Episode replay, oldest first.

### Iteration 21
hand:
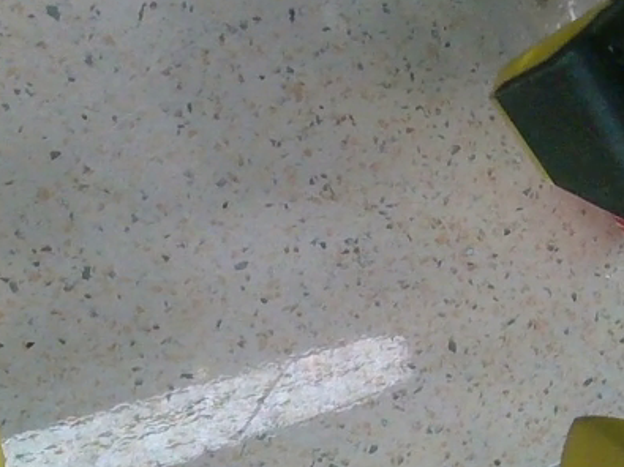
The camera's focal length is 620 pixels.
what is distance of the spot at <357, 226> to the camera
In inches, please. 8.4 inches
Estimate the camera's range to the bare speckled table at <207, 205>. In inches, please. 7.5 inches
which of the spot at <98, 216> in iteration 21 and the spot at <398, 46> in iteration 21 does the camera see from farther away the spot at <398, 46> in iteration 21
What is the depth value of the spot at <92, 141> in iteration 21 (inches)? 6.8 inches

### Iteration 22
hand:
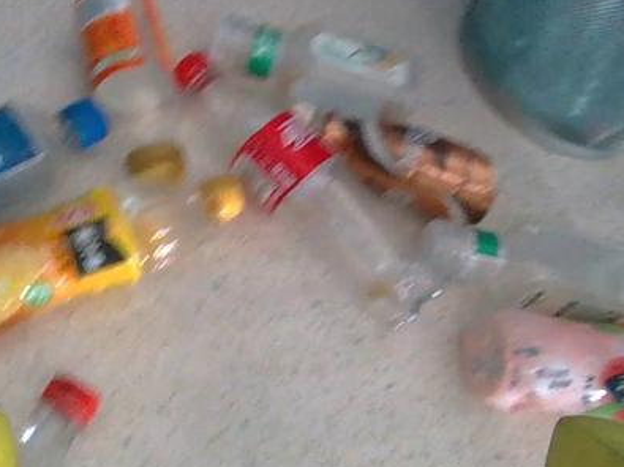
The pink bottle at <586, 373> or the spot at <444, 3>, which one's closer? the pink bottle at <586, 373>
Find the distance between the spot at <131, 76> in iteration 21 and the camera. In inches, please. 6.9 inches

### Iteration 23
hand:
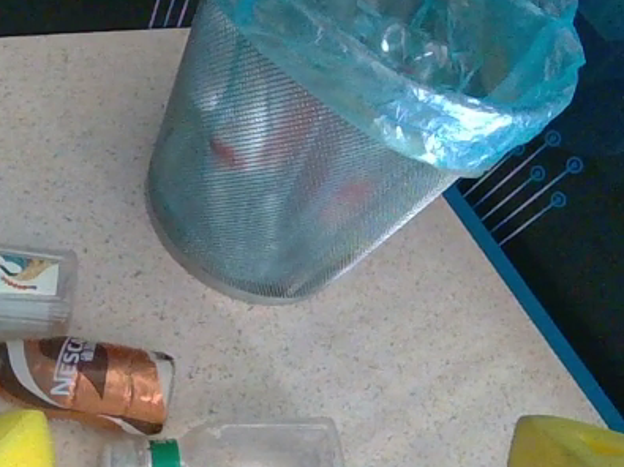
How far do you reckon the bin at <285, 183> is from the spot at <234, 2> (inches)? 5.0 inches
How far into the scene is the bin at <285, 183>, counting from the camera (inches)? 16.0 inches
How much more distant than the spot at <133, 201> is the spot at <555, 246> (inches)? 6.4 inches

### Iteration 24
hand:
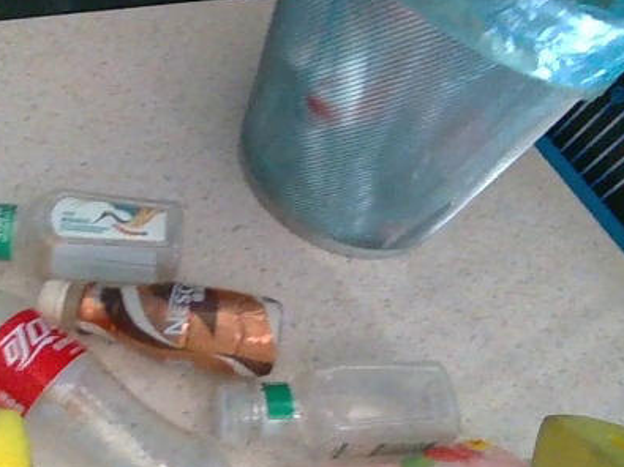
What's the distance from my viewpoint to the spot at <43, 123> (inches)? 20.1 inches
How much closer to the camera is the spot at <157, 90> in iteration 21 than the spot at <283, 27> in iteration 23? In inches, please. 5.3 inches

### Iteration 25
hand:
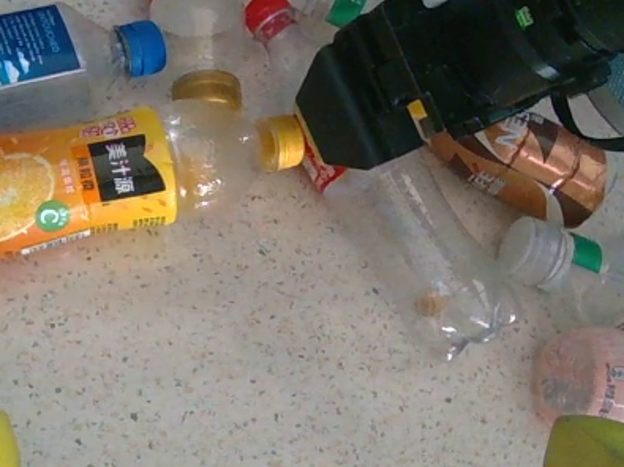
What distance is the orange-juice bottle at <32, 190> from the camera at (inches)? 10.5 inches
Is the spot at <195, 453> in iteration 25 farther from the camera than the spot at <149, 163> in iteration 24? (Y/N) N
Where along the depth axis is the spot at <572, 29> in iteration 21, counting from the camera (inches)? 6.0 inches
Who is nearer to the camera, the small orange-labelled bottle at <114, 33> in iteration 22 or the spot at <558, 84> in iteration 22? the small orange-labelled bottle at <114, 33> in iteration 22
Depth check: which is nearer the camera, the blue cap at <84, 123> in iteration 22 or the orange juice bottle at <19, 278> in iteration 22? the orange juice bottle
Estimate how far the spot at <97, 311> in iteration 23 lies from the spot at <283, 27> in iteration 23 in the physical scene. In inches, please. 10.9 inches
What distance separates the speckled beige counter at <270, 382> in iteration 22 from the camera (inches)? 15.8 inches
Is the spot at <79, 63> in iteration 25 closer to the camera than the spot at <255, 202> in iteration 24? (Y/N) Y
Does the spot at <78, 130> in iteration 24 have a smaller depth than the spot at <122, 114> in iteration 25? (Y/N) N
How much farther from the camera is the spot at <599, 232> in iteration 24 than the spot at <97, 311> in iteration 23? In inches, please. 8.2 inches
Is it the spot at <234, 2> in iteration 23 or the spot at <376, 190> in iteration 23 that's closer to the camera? the spot at <234, 2> in iteration 23
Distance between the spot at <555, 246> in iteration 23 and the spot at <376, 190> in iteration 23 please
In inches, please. 15.1 inches
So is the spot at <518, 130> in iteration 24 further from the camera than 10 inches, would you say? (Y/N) Y
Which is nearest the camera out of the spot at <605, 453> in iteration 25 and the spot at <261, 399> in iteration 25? the spot at <605, 453> in iteration 25
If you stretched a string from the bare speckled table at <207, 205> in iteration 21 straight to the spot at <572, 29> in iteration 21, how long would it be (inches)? 4.4 inches
